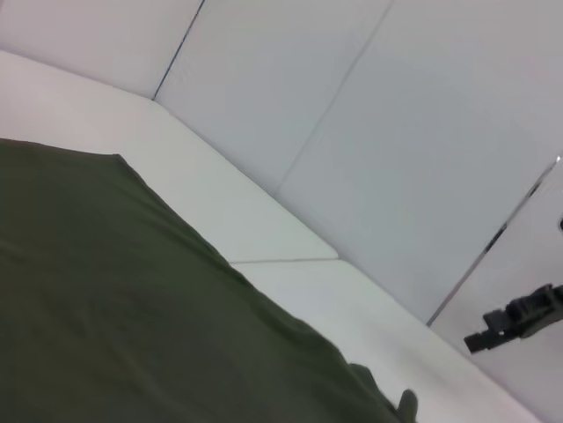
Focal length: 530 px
From the viewpoint of this photo, the shirt at pixel (133,308) is 47 cm away.
Seen from the camera, the spot at (195,144) lies at a depth of 109 cm.
The distance from the camera to the spot at (273,111) comes out to 109 cm.
Between the spot at (208,392) and the spot at (548,110), the greater distance from the camera belongs to the spot at (548,110).
